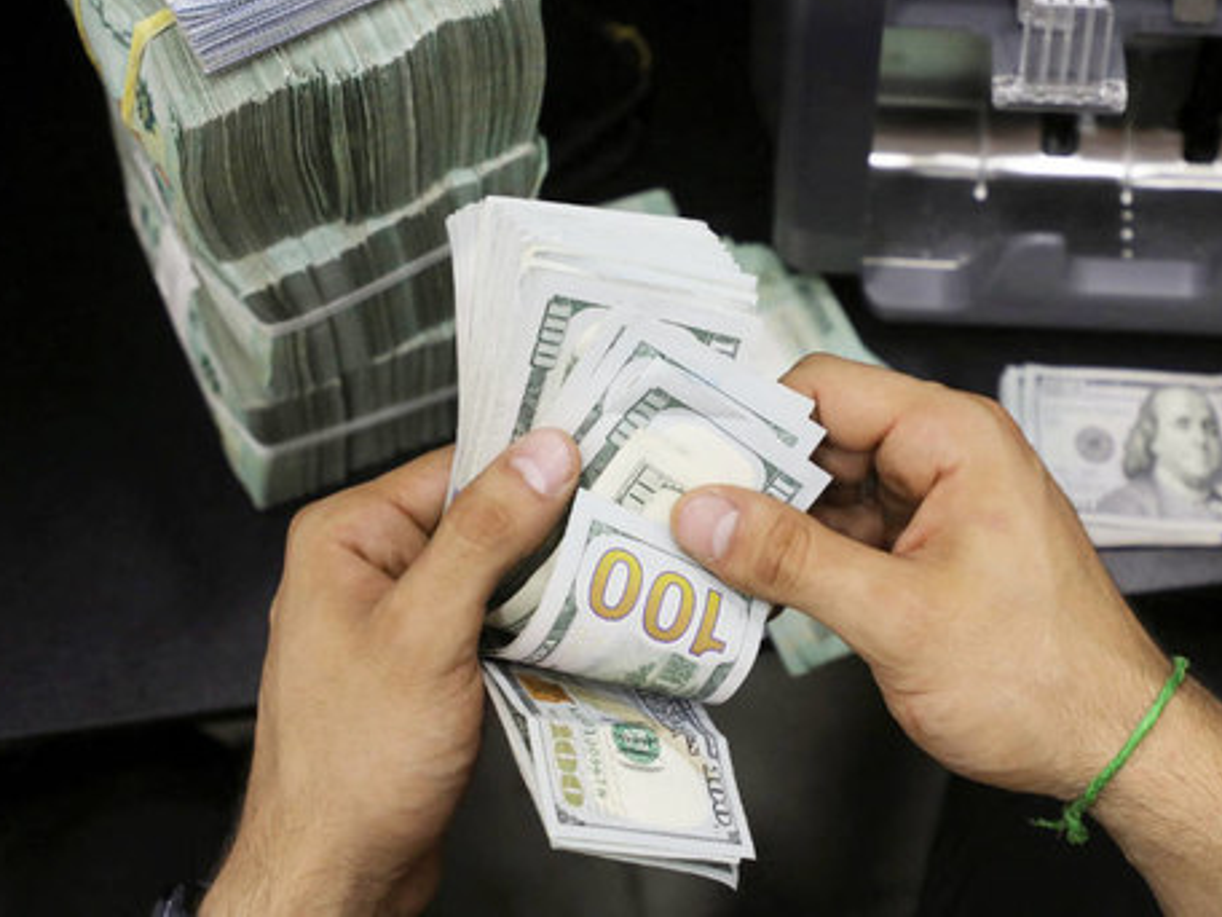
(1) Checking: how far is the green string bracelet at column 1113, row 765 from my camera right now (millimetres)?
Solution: About 785 mm
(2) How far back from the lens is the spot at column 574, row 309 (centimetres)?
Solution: About 77.9 cm
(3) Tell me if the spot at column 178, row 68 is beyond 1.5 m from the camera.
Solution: No
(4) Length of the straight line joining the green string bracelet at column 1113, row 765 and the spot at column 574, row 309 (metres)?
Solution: About 0.198 m
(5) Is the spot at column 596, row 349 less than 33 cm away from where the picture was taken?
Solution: No
